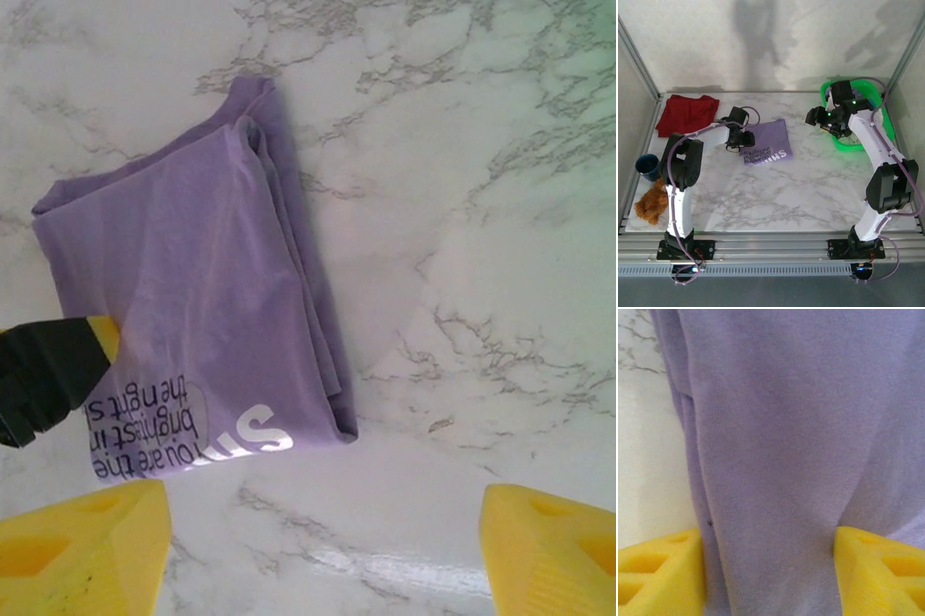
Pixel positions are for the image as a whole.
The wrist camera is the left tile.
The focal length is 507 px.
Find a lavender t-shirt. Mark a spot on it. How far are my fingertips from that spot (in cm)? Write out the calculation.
Where the fingertips would meet: at (324, 507), depth ~ 9.3 cm
Lavender t-shirt: at (208, 296), depth ~ 30.8 cm
Ahead = object depth - fingertip depth = 30.8 - 9.3 = 21.5 cm
Right of the fingertips ~ -7.0 cm
Down from the fingertips ~ -4.5 cm
Distance = sqrt(ahead**2 + right**2 + down**2) = sqrt(21.5**2 + (-7.0)**2 + (-4.5)**2) = 23.1 cm
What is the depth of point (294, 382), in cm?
28.1
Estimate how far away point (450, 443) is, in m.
0.272
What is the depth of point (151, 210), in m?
0.332
